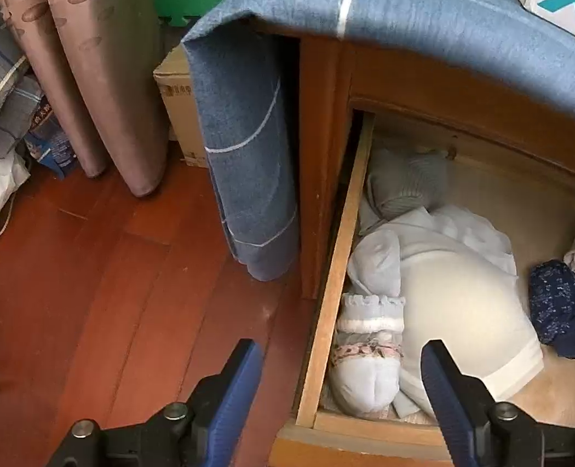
Where in the image do you see an open pale-wood drawer, and how far from the camera (in inches)?
Answer:
329,314, 7.8 inches
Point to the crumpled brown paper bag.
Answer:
This photo doesn't show any crumpled brown paper bag.
Check whether the point at 367,30 lies at a greater depth than the point at 355,458. Yes or no?
Answer:
No
Does the folded white cotton garment at 465,314 lie beyond 10 inches of the camera? Yes or no?
Answer:
No
Estimate, in the real 3D scene, the distance from the point at 500,332 to the point at 226,277.
Answer:
About 17.6 inches, straight-line.
